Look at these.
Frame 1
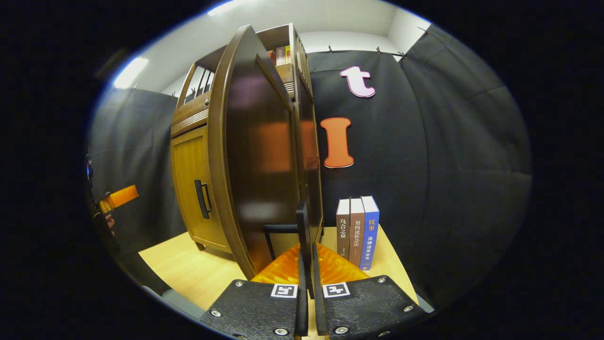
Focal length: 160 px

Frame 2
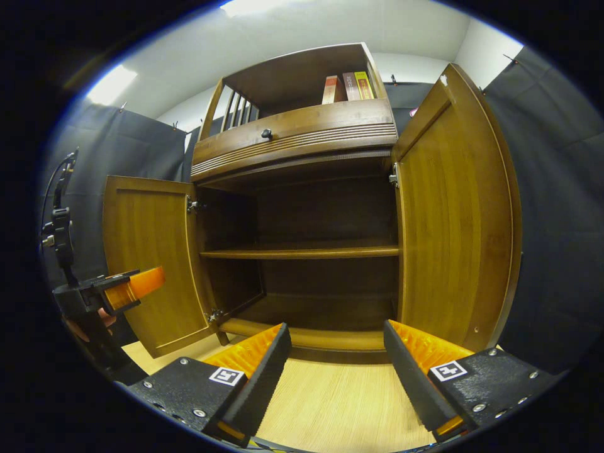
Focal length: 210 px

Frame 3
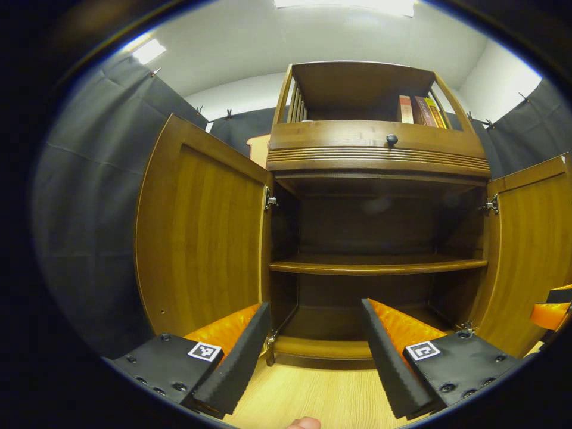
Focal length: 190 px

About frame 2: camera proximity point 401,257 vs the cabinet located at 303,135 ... point 401,257
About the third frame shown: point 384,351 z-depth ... 0.07 m
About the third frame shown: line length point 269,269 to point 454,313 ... 0.59 m
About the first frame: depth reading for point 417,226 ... 0.72 m
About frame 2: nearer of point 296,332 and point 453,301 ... point 453,301
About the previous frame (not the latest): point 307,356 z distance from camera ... 0.50 m
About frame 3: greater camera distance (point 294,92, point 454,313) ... point 294,92
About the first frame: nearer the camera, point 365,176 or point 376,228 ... point 376,228
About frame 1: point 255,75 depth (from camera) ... 0.14 m
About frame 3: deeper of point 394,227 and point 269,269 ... point 394,227
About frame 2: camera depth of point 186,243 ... 0.53 m
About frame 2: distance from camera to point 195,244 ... 0.56 m
